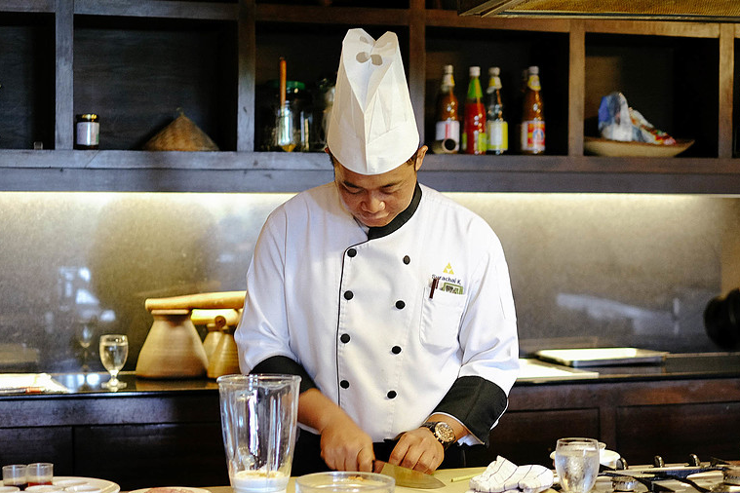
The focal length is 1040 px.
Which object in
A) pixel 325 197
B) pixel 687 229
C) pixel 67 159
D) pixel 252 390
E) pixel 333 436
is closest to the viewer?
pixel 252 390

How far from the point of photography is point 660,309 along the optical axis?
407cm

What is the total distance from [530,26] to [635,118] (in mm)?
545

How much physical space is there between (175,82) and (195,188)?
1.62 feet

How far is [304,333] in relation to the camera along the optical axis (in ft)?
8.07

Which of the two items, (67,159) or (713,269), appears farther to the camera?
(713,269)

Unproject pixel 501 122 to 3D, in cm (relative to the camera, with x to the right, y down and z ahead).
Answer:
(45, -43, 359)

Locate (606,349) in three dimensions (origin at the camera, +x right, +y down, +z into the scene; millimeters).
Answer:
(913, 396, 3991)

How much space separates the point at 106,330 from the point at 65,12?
1.08 metres

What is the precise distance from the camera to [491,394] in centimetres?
232

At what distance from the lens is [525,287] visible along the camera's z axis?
12.9 feet

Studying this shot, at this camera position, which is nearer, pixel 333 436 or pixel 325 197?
pixel 333 436

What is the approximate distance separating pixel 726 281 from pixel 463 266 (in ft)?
6.78

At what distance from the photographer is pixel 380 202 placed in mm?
2302

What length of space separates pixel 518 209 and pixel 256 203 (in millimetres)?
991

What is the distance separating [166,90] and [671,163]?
1.79 m

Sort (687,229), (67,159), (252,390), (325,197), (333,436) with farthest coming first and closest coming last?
(687,229) → (67,159) → (325,197) → (333,436) → (252,390)

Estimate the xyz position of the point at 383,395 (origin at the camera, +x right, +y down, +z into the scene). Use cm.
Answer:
(3, 35, 242)

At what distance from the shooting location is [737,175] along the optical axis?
375cm

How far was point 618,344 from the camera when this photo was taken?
402cm

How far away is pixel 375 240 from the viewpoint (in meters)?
2.46

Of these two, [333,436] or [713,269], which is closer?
[333,436]

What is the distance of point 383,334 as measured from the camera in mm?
2438
